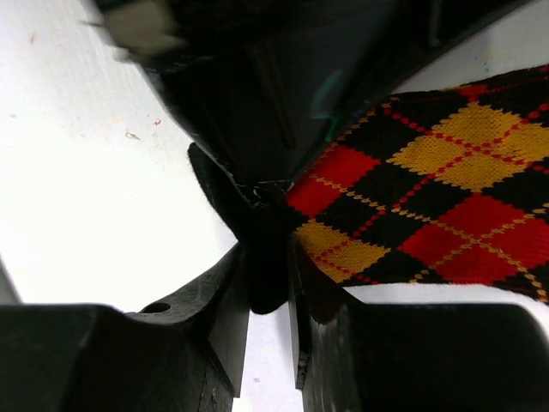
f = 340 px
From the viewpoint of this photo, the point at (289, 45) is 0.078 m away.
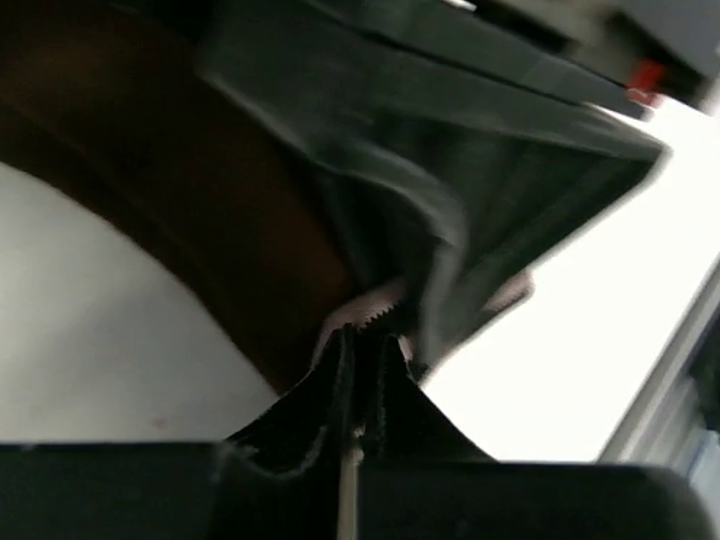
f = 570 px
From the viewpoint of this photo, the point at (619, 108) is 0.082 m away.
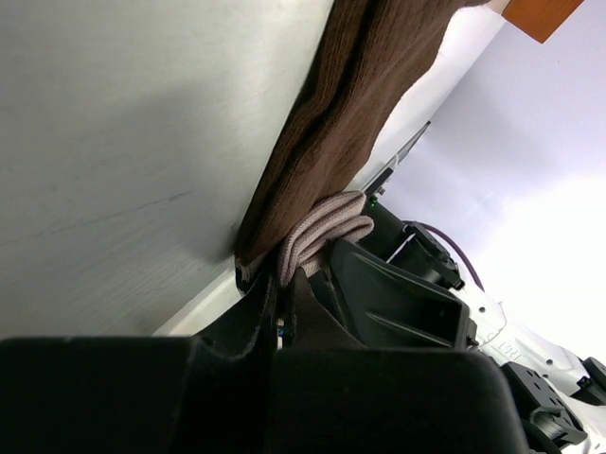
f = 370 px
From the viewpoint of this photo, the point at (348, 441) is 0.029 m away.
